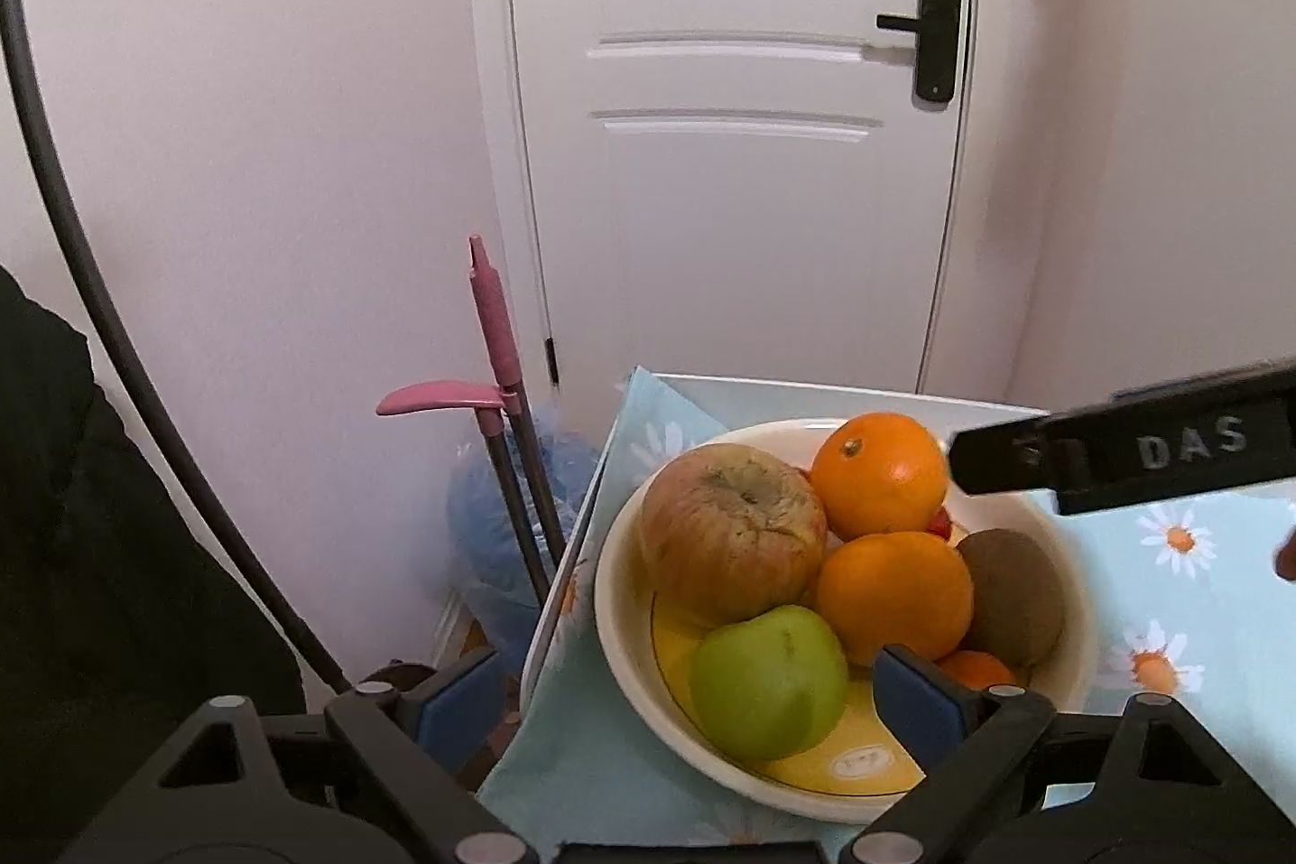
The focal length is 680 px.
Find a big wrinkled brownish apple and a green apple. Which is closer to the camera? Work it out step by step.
Big wrinkled brownish apple: at (731, 534), depth: about 23.0 cm
Green apple: at (772, 682), depth: about 20.3 cm
Comparison: 20.3 < 23.0
Closer to the camera: green apple
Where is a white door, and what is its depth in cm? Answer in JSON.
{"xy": [735, 150], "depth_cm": 104.7}
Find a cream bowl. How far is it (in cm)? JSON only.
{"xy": [623, 592], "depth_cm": 26.0}
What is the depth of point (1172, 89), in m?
0.55
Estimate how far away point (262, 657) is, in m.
0.44
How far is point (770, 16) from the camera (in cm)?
87.6
